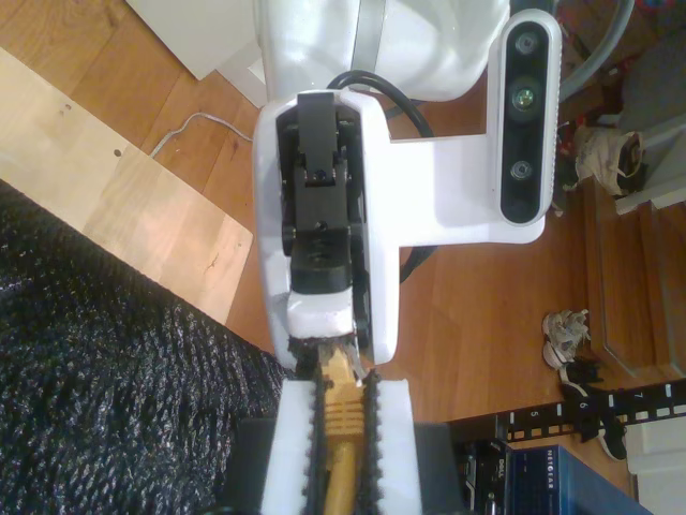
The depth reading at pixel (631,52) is 4.03 m.
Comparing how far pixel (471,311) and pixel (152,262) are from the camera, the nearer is pixel (152,262).
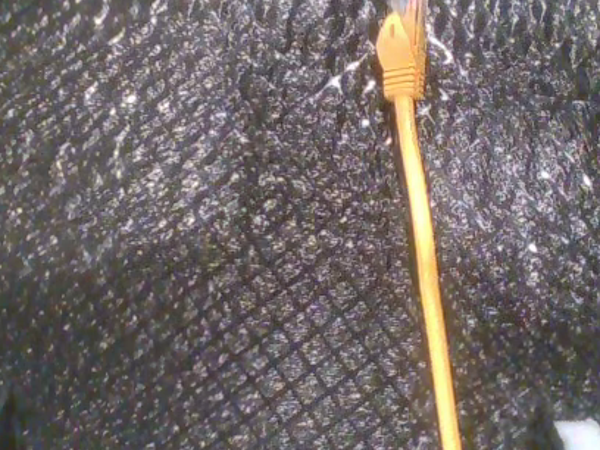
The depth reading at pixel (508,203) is 0.29 m.
